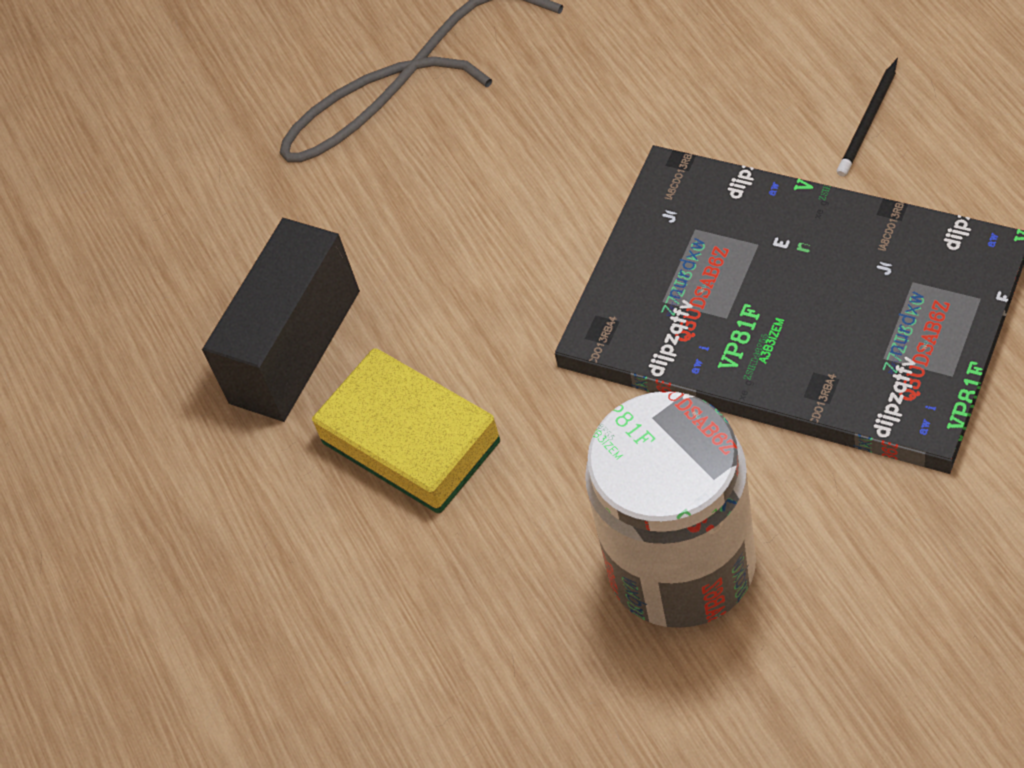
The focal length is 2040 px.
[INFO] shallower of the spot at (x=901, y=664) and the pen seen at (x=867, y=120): the spot at (x=901, y=664)
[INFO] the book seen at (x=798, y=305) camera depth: 1.23 m
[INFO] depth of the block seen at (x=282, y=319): 1.23 m
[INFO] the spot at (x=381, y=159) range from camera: 1.37 m
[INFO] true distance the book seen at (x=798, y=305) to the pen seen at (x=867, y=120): 0.16 m
